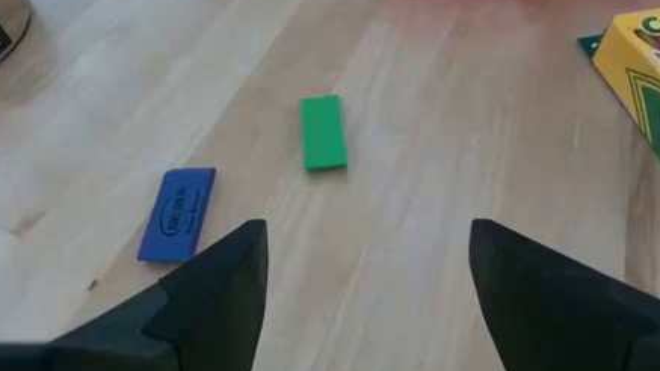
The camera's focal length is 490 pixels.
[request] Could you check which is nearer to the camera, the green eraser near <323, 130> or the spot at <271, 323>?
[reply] The spot at <271, 323>.
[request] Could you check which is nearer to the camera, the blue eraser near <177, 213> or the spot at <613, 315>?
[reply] The spot at <613, 315>.
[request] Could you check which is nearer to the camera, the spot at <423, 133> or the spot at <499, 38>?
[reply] The spot at <423, 133>.
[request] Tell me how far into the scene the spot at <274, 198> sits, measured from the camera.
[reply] 21.2 cm.
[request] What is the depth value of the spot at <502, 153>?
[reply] 21.5 cm.
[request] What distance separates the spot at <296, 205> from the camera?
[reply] 20.8 cm.
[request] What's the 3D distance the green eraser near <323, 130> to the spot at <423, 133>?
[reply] 4.6 cm.
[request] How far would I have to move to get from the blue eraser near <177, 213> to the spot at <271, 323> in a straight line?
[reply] 6.2 cm.
